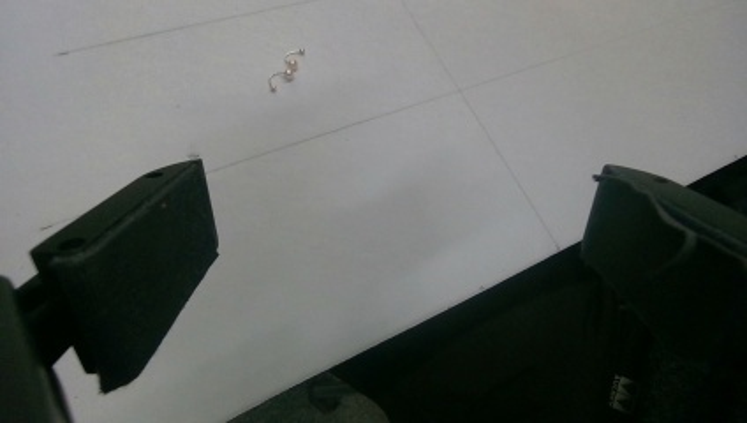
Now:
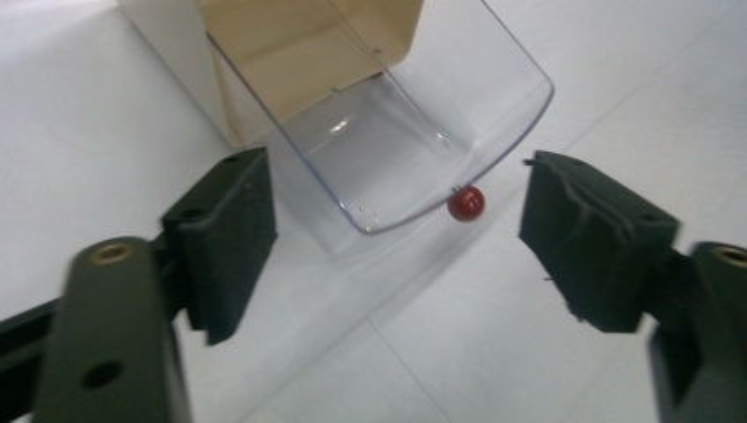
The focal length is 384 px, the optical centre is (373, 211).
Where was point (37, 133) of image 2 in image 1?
out of view
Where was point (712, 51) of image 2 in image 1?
out of view
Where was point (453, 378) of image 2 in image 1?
[440, 30]
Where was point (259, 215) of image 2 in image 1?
on the gripper
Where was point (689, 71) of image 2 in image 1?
out of view
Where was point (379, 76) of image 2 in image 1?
out of view
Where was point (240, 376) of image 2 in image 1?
out of view
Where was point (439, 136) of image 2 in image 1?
out of view
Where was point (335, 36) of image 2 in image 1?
out of view
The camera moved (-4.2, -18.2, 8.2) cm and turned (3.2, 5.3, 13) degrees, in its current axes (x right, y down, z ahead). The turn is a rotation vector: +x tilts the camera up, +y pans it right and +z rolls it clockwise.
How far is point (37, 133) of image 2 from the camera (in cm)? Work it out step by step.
Same point in image 1: out of view, so can't triangulate
Depth by eye ≈ 19.6 cm
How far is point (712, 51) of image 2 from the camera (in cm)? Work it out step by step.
Same point in image 1: out of view, so can't triangulate
Depth by eye ≈ 32.2 cm
